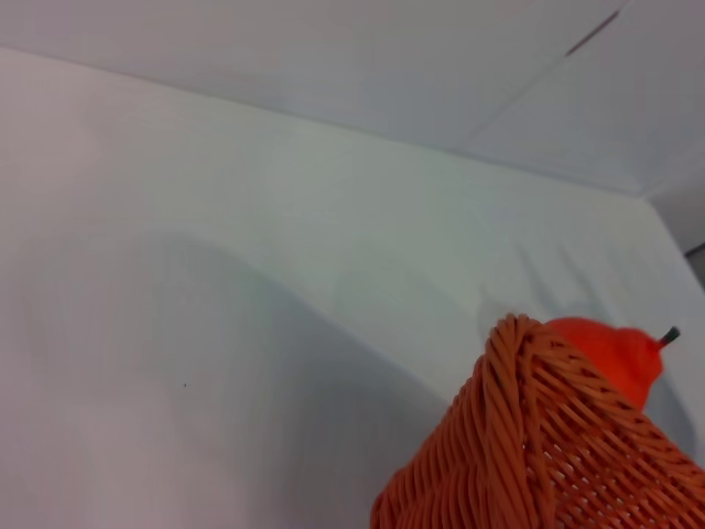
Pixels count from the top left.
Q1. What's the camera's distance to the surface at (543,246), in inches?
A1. 22.5 in

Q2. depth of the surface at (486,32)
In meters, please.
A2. 0.417 m

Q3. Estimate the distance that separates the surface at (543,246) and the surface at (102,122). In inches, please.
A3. 14.7 in

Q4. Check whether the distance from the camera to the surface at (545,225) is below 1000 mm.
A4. yes

